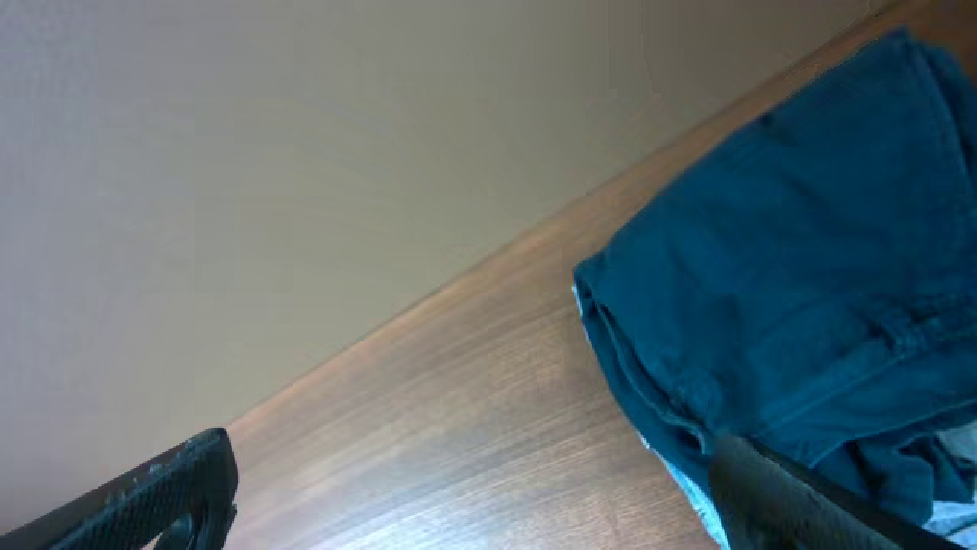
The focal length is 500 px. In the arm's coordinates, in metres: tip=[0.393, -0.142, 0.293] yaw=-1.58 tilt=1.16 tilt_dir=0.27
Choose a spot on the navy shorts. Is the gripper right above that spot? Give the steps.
Navy shorts: pixel (794, 291)
Where the gripper would land: below the picture
Gap right in the picture: about 0.076 m
Gap up in the picture: about 0.126 m
Picture right, in the arm's axes = (cos(yaw), sin(yaw)) = (cos(-1.58), sin(-1.58)) = (-0.009, -1.000)
Picture up, in the arm's axes = (-sin(yaw), cos(yaw)) = (1.000, -0.009)
Move = gap right * picture right + gap up * picture up = 0.076 * (-0.009, -1.000) + 0.126 * (1.000, -0.009) = (0.125, -0.077) m
New position = tip + move = (0.393, -0.142) + (0.125, -0.077) = (0.518, -0.219) m
Distance to move = sqrt(0.125^2 + (-0.077)^2) = 0.147 m
Lined up (within 0.02 m)? 0.147 >= 0.02, so no
